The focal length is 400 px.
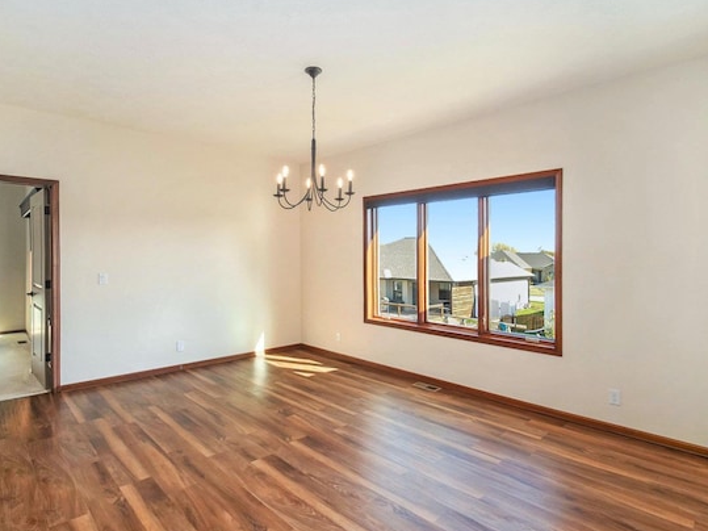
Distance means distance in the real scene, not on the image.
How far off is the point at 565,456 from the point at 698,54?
3064mm

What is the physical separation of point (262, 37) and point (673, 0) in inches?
96.9

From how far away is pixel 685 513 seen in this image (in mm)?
2316

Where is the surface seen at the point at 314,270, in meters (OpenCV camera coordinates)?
(-0.62, 0.08, 6.11)

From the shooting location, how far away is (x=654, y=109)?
328 cm

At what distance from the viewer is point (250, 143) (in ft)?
16.9

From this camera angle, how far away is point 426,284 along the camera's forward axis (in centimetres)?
492

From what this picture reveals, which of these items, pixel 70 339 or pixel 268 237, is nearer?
pixel 70 339

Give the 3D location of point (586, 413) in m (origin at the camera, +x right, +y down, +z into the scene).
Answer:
(2.01, 1.29, 3.55)

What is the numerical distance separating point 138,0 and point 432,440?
357 cm

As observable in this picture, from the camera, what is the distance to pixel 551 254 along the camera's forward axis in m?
3.86

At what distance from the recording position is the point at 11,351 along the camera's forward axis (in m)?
5.81

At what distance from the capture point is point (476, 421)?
356 cm

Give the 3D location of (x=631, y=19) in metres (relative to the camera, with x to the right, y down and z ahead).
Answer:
(1.71, -1.52, 2.63)

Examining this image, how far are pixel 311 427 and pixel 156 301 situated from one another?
269 cm

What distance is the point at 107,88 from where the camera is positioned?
135 inches

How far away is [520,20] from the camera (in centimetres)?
261

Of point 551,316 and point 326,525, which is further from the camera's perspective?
point 551,316

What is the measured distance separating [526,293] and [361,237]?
217cm

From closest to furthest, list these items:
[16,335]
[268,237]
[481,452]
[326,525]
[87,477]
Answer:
[326,525] < [87,477] < [481,452] < [268,237] < [16,335]

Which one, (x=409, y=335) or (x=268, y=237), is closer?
(x=409, y=335)

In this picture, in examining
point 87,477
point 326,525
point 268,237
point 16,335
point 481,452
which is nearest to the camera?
point 326,525

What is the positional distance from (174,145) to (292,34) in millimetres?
2882
